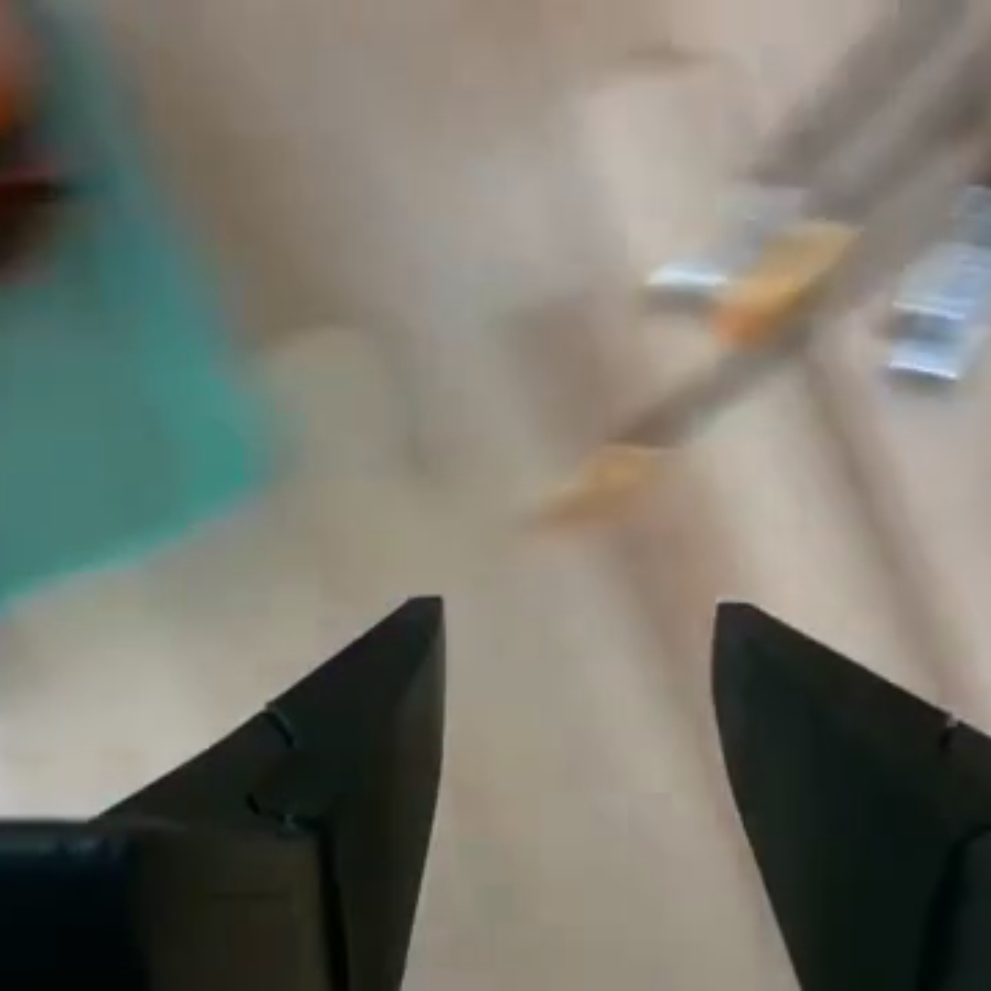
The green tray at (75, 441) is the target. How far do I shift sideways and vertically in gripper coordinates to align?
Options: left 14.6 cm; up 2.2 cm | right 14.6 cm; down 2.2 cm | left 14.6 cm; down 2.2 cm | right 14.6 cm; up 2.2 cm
left 14.6 cm; down 2.2 cm
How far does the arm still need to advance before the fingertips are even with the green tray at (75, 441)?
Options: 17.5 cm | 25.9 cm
17.5 cm
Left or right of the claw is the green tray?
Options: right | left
left
